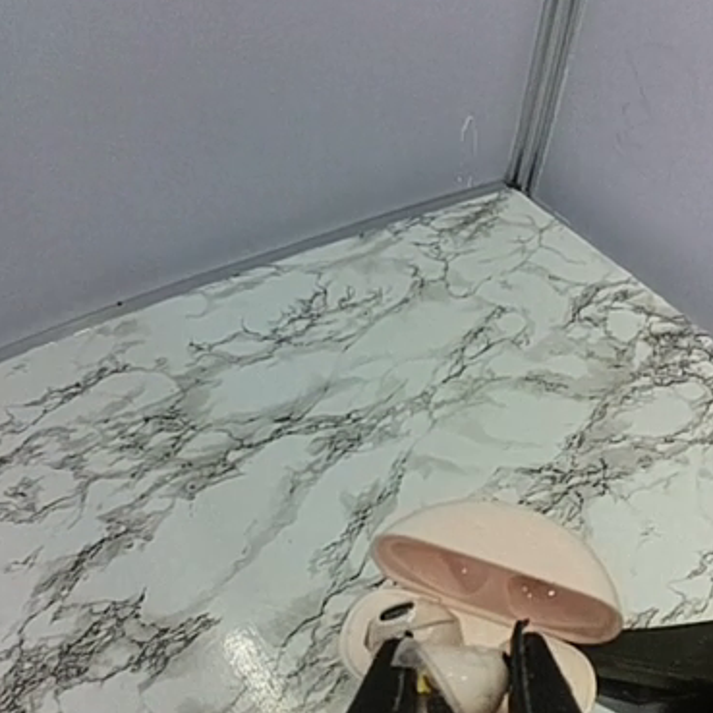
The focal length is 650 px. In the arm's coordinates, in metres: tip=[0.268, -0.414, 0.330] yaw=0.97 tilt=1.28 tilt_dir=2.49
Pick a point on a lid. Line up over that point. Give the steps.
Lid: pixel (489, 557)
Where the gripper would land: (459, 669)
Gap right in the image ≈ 0.006 m
Gap up in the image ≈ 0.021 m
Image right, in the arm's axes = (cos(yaw), sin(yaw)) = (cos(0.97), sin(0.97)) = (0.565, 0.825)
Image up, in the arm's axes = (-sin(yaw), cos(yaw)) = (-0.825, 0.565)
Move = gap right * image right + gap up * image up = 0.006 * (0.565, 0.825) + 0.021 * (-0.825, 0.565) = (-0.014, 0.017) m
Target = tip + move = (0.268, -0.414) + (-0.014, 0.017) = (0.254, -0.397) m
Length of the move = sqrt((-0.014)^2 + 0.017^2) = 0.022 m
Lined up before the move (within 0.02 m)? 0.022 >= 0.02, so no
